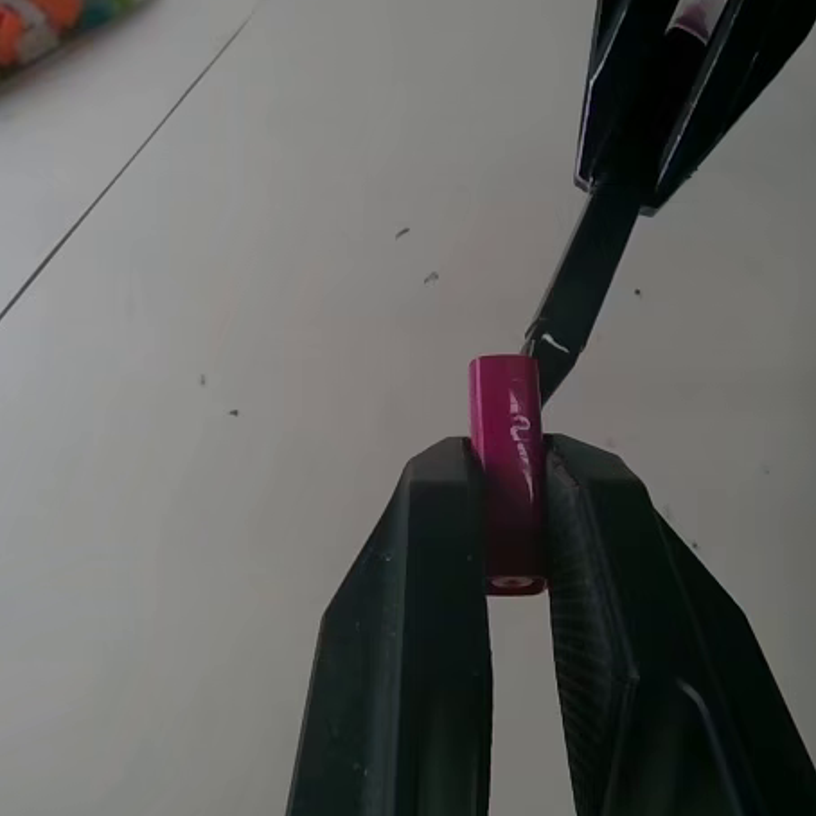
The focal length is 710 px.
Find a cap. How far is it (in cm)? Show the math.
Position in the image: (504, 464)
Opposite edges: (501, 354), (517, 593)
Apparent size = √((517 − 501)² + (593 − 354)²) = 240 px
Physical size ≈ 3.3 cm
Distance = focal length × physical size ÷ apparent size = 710 × 3.3 ÷ 240 = 9.8 cm
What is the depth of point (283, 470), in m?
0.179
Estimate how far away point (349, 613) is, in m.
0.068
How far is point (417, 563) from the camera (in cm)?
6.9
